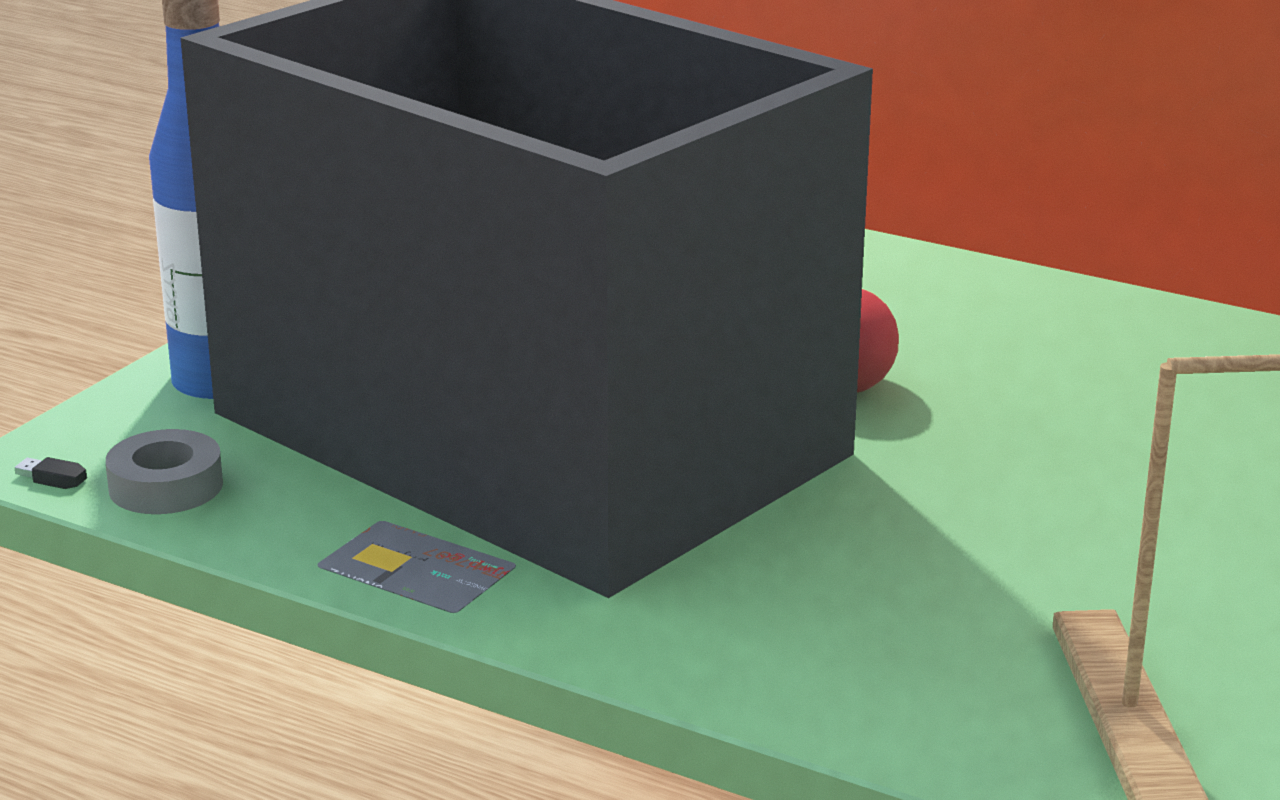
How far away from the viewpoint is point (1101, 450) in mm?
1261

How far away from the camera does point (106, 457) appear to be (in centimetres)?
121.1

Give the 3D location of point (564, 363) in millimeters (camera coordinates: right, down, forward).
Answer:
(-36, -17, 1085)

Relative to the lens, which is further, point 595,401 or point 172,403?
point 172,403

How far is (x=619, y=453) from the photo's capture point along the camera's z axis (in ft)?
3.586

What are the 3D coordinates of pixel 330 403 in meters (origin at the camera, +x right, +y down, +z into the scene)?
(-0.164, 0.002, 1.221)

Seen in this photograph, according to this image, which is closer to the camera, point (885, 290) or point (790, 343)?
point (790, 343)

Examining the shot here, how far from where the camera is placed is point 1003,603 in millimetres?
1118

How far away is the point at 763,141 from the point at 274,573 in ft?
1.057

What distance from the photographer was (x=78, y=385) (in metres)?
2.699

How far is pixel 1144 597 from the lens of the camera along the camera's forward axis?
3.255ft

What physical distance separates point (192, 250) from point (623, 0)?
0.573 metres

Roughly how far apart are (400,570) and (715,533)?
0.531 feet

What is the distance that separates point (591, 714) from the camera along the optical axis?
1.053 metres

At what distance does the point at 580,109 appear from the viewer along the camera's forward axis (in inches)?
50.70

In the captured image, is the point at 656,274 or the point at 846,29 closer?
the point at 656,274

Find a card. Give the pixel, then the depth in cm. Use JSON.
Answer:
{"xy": [417, 566], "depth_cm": 114.7}

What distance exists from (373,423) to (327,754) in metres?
0.902
